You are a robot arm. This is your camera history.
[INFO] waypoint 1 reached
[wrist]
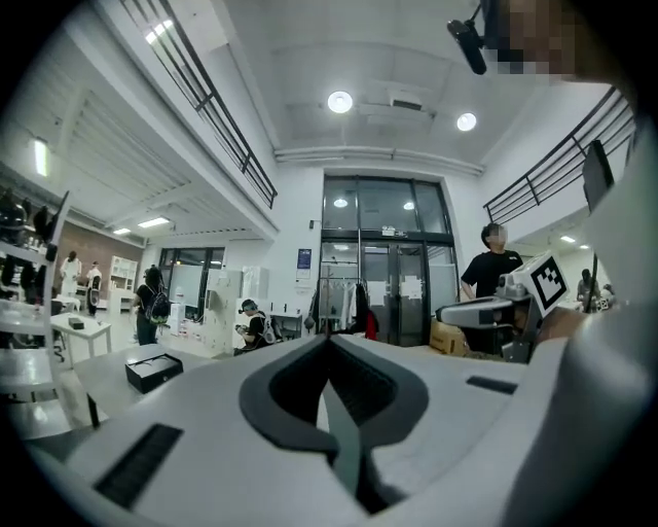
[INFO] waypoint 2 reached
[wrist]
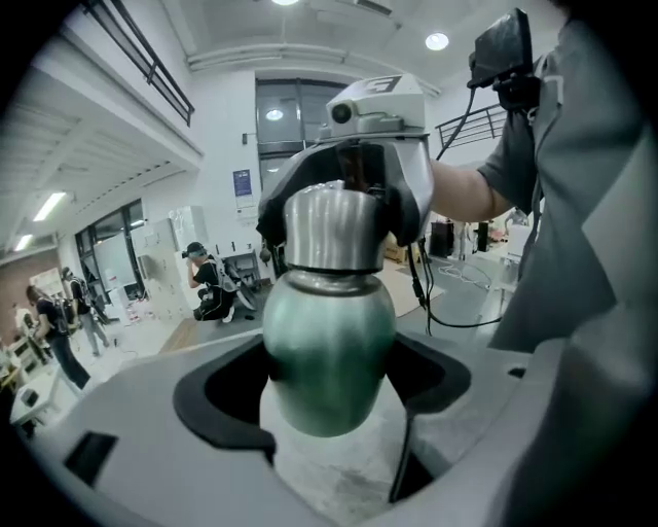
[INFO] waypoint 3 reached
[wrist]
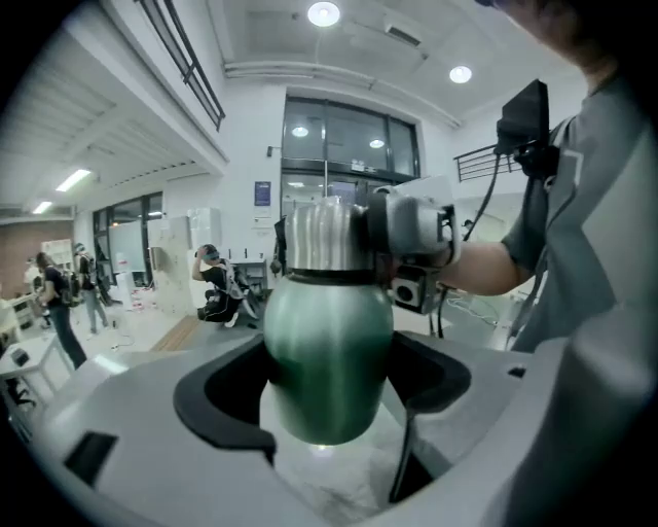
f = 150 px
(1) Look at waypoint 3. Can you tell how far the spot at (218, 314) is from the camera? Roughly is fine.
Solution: Roughly 174cm.
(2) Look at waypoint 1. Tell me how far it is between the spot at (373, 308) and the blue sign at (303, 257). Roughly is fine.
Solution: 202cm or so.
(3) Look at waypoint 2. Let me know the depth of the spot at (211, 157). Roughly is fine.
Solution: Maybe 217cm.
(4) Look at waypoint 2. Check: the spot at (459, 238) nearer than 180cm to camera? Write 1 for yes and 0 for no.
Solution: 0
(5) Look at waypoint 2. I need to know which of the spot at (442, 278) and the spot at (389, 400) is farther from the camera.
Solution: Probably the spot at (442, 278).
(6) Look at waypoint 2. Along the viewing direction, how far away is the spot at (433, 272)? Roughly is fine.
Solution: Estimated at 278cm.
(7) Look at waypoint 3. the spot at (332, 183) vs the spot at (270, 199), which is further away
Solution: The spot at (332, 183) is deeper.
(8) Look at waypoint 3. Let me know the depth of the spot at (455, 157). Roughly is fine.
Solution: The camera is 340cm from the spot at (455, 157).
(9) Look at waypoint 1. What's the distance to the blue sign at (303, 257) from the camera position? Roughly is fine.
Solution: Close to 356cm.
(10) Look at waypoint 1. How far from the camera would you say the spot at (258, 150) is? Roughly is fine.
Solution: About 307cm.
